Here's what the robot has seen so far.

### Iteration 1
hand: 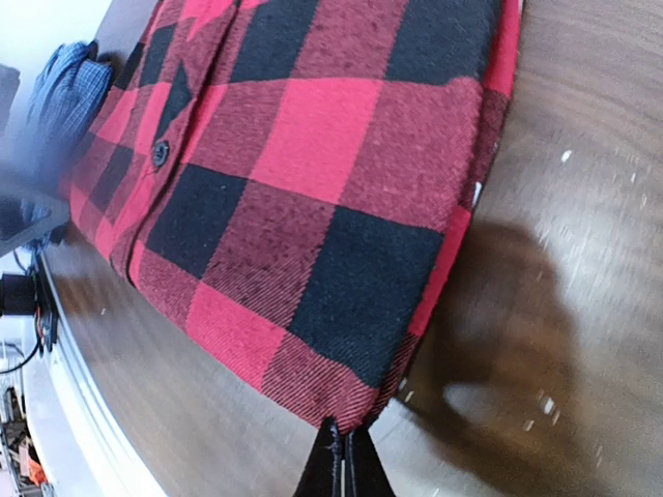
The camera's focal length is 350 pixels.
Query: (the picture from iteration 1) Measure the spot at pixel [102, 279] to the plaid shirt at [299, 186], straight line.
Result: About 23.2 centimeters, straight-line.
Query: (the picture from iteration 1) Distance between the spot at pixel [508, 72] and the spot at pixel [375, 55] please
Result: Roughly 4.4 centimeters in a straight line.

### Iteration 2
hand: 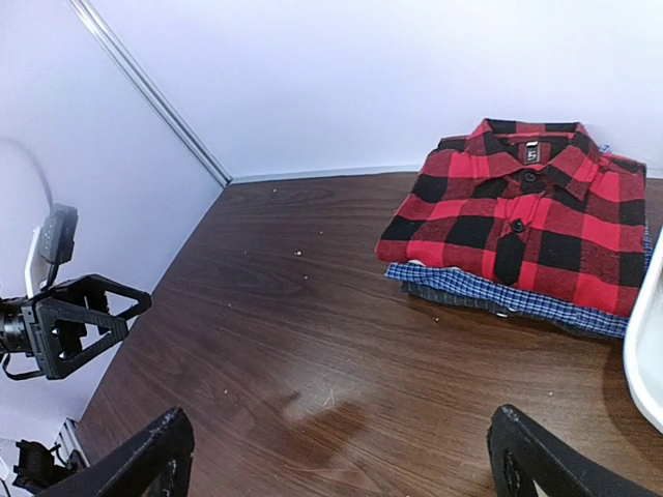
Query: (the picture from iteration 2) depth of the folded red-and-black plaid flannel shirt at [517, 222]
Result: Roughly 28.2 centimeters from the viewpoint.
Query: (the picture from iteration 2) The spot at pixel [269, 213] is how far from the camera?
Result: Its depth is about 66.5 centimeters.
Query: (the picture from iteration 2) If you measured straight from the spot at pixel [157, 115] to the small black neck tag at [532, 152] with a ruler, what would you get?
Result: About 78.3 centimeters, straight-line.
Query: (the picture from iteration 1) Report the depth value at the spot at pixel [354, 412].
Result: Somewhere near 8.6 centimeters.
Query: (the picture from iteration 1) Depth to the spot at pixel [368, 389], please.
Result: 8.7 centimeters.
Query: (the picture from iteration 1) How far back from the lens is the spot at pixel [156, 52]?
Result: It's roughly 17.9 centimeters from the lens.
